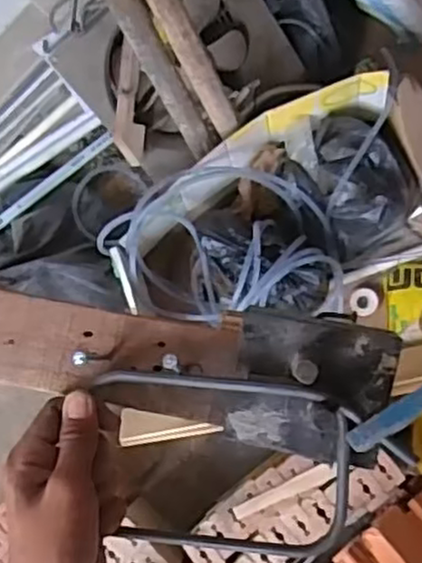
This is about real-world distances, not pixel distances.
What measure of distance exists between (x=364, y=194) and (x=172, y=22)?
45.0 centimetres

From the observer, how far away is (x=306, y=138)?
3.974 feet

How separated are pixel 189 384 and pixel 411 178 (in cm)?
92.5

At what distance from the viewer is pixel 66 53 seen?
1.255 meters

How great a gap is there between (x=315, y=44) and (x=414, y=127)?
0.240 metres

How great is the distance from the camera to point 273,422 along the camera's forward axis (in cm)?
41.8

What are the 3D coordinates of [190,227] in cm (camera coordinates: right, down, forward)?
(-3.6, -9.5, 125.2)

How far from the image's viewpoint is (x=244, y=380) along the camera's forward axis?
0.421 m

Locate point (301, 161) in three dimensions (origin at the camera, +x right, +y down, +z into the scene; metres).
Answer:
(0.152, -0.201, 1.218)

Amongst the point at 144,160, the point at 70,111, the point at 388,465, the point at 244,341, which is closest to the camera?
the point at 244,341

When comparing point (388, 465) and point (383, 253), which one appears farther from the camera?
point (383, 253)

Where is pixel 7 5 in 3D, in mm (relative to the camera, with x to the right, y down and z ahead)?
(-380, -513, 1332)

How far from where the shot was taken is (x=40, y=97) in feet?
4.655

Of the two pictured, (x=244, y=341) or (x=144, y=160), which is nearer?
(x=244, y=341)

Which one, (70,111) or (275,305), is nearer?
(275,305)

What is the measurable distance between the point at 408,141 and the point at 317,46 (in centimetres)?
25.1

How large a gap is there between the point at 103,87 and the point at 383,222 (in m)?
0.541

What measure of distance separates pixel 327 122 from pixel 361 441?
918mm

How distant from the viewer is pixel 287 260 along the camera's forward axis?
3.757ft

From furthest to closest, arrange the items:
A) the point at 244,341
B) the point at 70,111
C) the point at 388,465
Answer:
the point at 70,111
the point at 388,465
the point at 244,341

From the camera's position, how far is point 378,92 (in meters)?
1.196

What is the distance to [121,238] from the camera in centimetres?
115.4

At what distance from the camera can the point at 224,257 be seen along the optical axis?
119.8 cm
